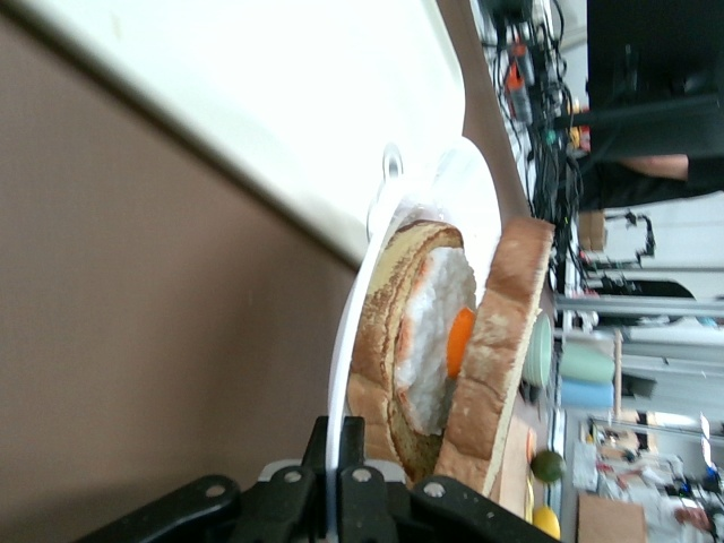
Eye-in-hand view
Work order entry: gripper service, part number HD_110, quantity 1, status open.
Depth check: which is nearer the camera, the spot at <570, 372> or the spot at <438, 200>? Return JSON.
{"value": "spot at <438, 200>"}
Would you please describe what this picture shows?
A black gripper holds the edge of a white plate with bread and a fried egg on it, above a brown table in a busy indoor workspace.
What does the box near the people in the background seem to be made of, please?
Brown cardboard
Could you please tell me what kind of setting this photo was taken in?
It looks like an indoor workspace or lab, with a brown tabletop in the foreground and cables and people in the background.
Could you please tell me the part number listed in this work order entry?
HD_110
Between the spot at <89, 35> and the fried egg @ <436, 341>, what's closest to the camera? Return JSON.
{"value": "spot at <89, 35>"}
